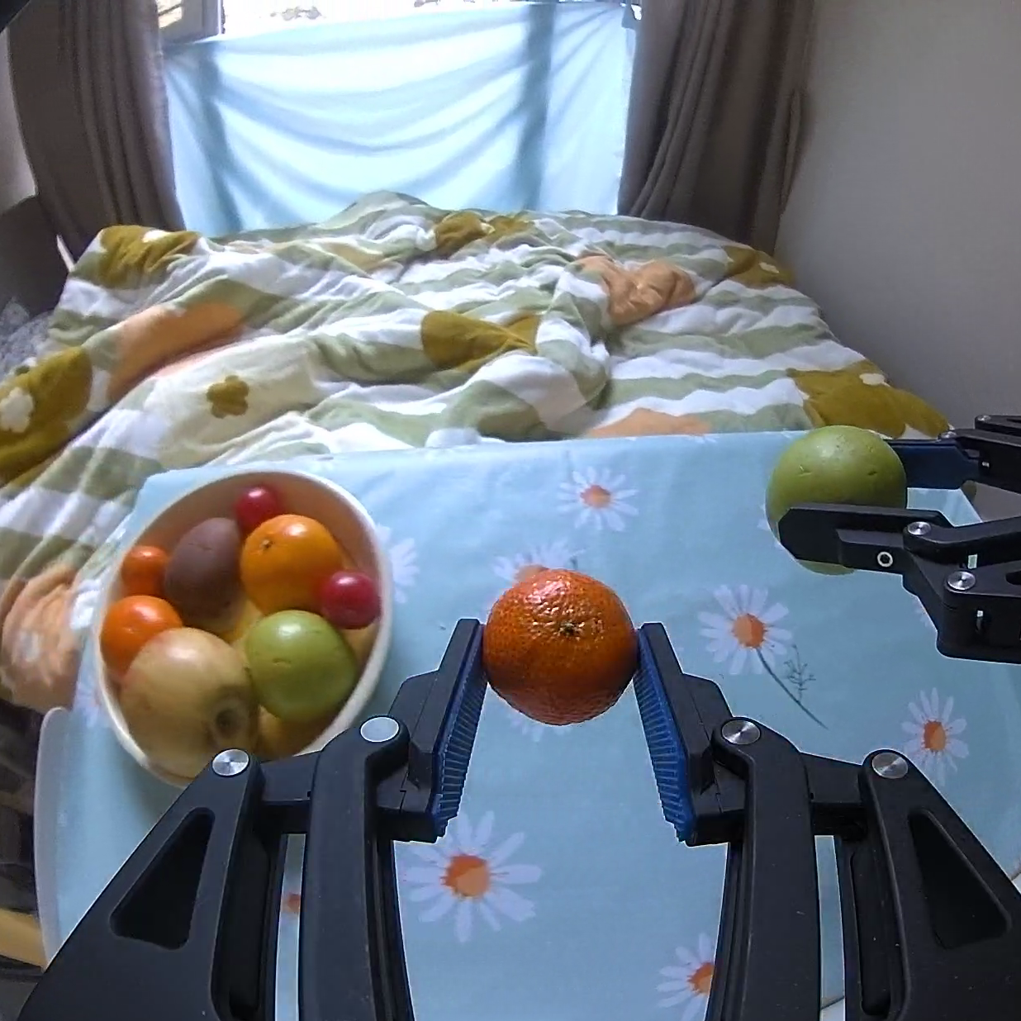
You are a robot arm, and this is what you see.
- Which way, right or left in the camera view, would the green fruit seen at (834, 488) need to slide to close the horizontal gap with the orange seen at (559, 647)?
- Left
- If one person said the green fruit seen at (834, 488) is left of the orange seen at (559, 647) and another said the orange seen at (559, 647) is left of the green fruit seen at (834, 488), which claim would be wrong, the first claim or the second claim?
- The first claim
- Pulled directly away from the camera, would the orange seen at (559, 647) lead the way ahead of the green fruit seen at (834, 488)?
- No
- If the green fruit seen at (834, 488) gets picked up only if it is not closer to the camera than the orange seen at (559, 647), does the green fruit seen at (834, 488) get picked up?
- Yes
